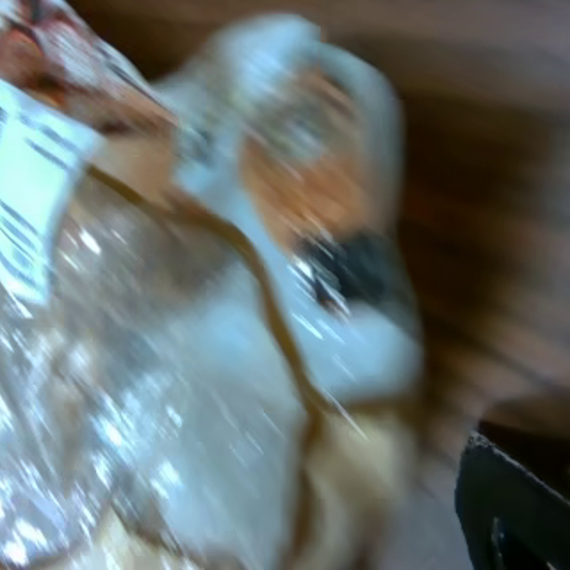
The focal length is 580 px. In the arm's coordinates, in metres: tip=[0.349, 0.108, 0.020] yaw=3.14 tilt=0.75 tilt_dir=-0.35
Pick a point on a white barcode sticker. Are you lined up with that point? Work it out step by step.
White barcode sticker: at (41, 145)
Going straight down, the gripper lands at: (231, 440)
Error right in the picture ≈ -0.049 m
Error up in the picture ≈ 0.050 m
Picture right, in the arm's axes = (cos(yaw), sin(yaw)) = (cos(3.14), sin(3.14)) = (-1.000, 0.002)
Picture up, in the arm's axes = (-sin(yaw), cos(yaw)) = (-0.002, -1.000)
Move = error right · picture right + error up · picture up = -0.049 · (-1.000, 0.002) + 0.050 · (-0.002, -1.000) = (0.049, -0.050) m
Goal = tip + move = (0.349, 0.108) + (0.049, -0.050) = (0.398, 0.058) m
Length of the move = √(0.049² + (-0.050)²) = 0.070 m
Lined up (within 0.02 m)? 0.070 ≥ 0.02, so no
